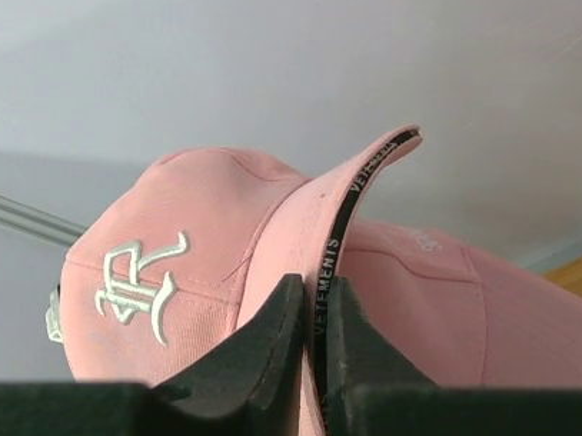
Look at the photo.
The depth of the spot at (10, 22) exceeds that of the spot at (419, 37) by 90 mm.
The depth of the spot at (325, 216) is 149 mm.
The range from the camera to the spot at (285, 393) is 83 mm.
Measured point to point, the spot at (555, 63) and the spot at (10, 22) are 523 mm apart.
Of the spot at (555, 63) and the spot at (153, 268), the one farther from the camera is the spot at (555, 63).
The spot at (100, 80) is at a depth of 618 mm.
